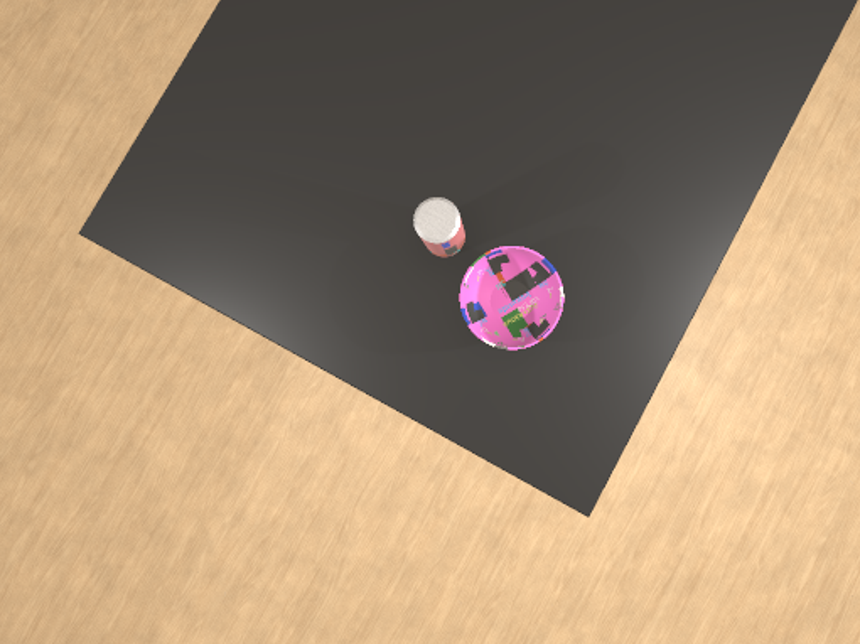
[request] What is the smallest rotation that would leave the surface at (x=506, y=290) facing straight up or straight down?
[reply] 2 degrees
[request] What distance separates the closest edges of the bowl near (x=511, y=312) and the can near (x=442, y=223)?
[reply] 3.0 centimeters
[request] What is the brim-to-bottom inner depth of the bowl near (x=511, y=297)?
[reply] 6.4 centimeters
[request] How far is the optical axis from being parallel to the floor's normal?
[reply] 6 degrees
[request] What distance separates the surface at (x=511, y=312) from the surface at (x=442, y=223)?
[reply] 17.9 centimeters
